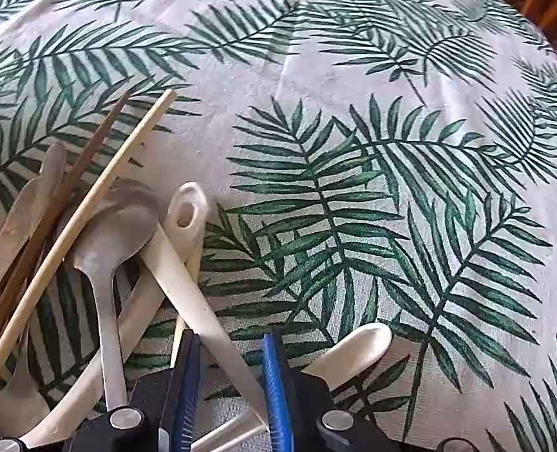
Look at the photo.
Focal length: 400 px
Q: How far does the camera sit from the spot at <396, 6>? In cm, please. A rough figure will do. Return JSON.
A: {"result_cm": 31}
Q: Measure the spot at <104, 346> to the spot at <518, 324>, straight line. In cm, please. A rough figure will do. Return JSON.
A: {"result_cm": 18}
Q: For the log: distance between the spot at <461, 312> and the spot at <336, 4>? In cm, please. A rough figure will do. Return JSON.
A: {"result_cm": 25}
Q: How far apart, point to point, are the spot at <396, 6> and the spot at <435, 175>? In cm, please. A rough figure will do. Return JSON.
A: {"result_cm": 20}
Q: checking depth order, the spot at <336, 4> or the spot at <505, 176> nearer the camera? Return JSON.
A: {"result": "spot at <505, 176>"}
